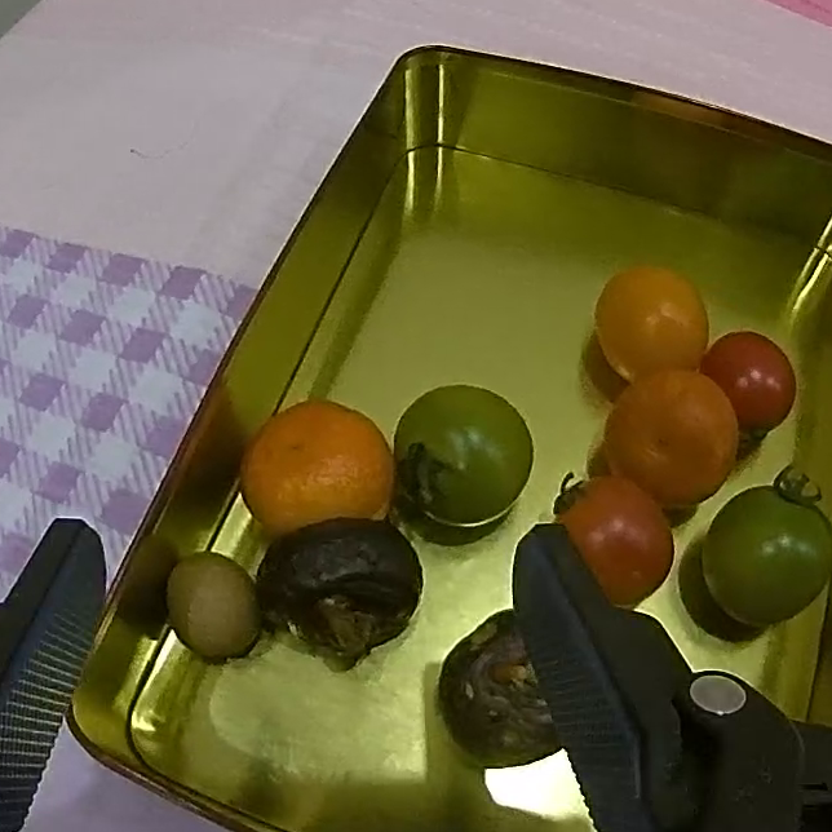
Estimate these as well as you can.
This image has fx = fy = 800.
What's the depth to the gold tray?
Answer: about 26.1 cm
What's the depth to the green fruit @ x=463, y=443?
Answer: about 19.1 cm
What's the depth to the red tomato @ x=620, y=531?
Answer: about 17.6 cm
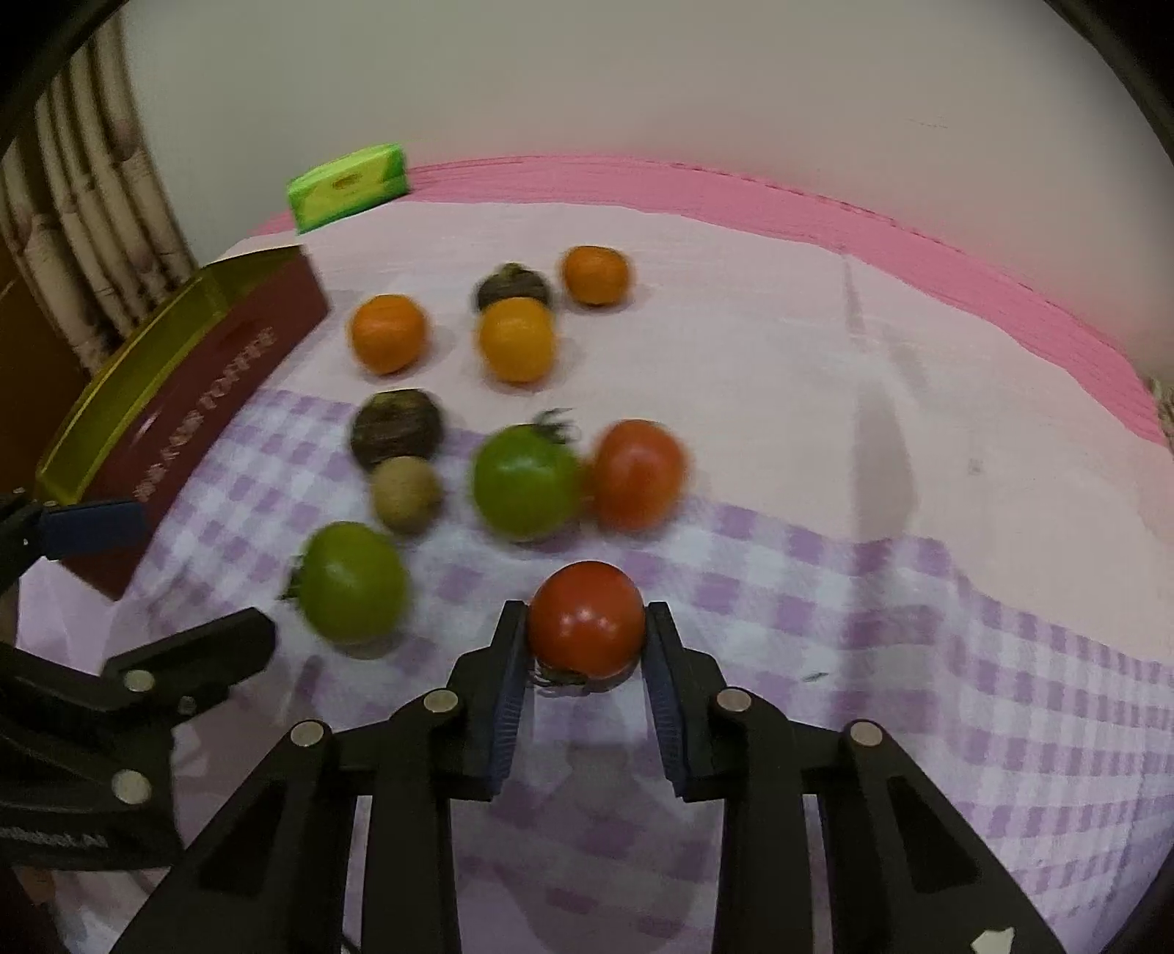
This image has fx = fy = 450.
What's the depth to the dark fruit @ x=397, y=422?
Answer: about 14.8 cm
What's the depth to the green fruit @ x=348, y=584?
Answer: about 10.6 cm
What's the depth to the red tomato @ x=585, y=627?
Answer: about 9.9 cm
